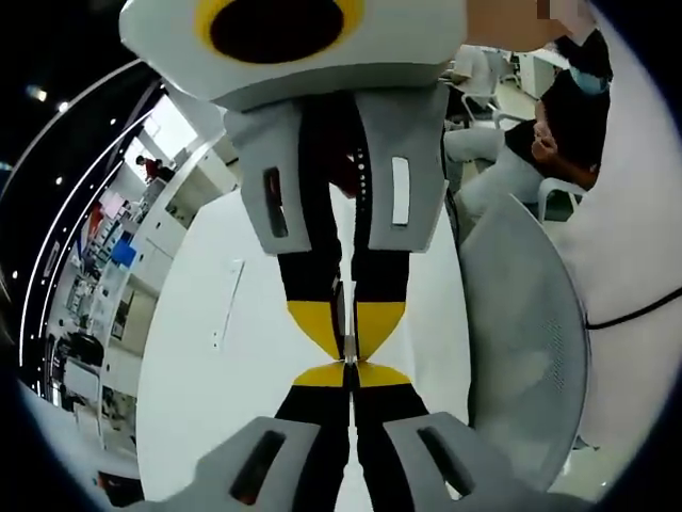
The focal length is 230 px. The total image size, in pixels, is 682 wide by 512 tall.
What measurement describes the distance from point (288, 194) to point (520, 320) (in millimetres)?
331

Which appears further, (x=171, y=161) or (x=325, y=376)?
(x=171, y=161)

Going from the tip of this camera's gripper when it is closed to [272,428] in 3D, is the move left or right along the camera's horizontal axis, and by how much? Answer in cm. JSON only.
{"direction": "left", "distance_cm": 2.1}

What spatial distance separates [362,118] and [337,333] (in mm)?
94

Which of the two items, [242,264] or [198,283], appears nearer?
[242,264]

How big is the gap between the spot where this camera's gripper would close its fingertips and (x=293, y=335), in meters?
0.351

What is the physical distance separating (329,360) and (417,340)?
6.33 inches

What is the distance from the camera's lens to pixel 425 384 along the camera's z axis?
11.87 inches

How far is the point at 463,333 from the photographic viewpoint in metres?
0.322

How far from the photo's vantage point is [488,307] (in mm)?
309

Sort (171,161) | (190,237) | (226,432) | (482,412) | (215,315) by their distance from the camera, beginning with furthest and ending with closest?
(171,161) → (190,237) → (215,315) → (226,432) → (482,412)

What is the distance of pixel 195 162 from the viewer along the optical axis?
226.9 centimetres

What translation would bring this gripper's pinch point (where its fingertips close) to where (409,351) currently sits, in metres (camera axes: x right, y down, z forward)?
(0.106, 0.106, 0.218)

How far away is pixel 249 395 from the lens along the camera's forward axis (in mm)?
392

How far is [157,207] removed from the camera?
208.2cm

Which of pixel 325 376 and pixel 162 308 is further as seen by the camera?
pixel 162 308

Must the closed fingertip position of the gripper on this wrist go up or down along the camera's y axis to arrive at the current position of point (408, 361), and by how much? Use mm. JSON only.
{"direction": "down", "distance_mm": 120}

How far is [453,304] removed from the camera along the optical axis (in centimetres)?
35.5

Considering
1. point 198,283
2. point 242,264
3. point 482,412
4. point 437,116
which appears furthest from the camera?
point 198,283

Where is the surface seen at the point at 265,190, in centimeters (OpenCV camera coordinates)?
(-3.1, -2.6, 8.1)

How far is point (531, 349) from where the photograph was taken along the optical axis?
210 mm

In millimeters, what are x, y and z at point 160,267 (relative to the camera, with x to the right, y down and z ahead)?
(-1972, 104, 1775)

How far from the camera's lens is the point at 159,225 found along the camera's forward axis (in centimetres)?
180.2

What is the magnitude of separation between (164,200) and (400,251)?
10.064 ft

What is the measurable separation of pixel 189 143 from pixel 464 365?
5713mm

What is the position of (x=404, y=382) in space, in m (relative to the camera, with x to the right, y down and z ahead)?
(0.024, 0.052, 0.081)

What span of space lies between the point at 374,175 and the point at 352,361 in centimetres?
9.3
